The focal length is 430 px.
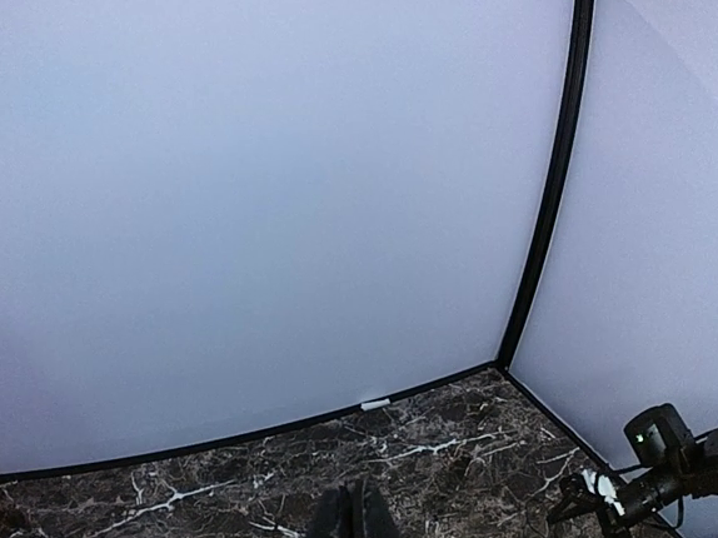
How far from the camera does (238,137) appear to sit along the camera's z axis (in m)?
0.533

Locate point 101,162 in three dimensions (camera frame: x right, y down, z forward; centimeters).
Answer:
(-32.1, -13.6, 46.1)

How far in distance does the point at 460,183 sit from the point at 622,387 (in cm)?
52.9

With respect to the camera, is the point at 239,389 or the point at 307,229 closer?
the point at 307,229

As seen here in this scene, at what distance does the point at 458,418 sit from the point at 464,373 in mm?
157

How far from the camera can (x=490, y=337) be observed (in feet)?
3.249

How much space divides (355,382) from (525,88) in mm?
658

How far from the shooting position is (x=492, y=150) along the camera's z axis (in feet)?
2.430

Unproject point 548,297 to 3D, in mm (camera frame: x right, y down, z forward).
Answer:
(432, 63, 915)

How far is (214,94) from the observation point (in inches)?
19.42

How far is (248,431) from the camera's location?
76.7 centimetres

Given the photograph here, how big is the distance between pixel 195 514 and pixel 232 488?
0.079 metres

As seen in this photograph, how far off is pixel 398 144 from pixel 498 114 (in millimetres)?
217

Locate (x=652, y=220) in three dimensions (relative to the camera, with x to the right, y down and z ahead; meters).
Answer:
(0.537, -0.090, 0.657)

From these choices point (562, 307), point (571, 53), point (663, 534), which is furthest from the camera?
point (562, 307)

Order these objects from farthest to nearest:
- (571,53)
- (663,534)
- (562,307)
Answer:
(562,307) > (571,53) > (663,534)

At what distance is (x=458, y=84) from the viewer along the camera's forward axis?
0.647 metres

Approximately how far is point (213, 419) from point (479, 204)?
0.634m

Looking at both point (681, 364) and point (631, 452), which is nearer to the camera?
point (681, 364)

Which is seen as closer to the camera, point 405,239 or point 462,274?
point 405,239

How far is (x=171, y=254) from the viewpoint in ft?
1.837

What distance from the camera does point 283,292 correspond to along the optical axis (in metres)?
0.671

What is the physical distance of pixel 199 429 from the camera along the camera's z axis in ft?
2.338
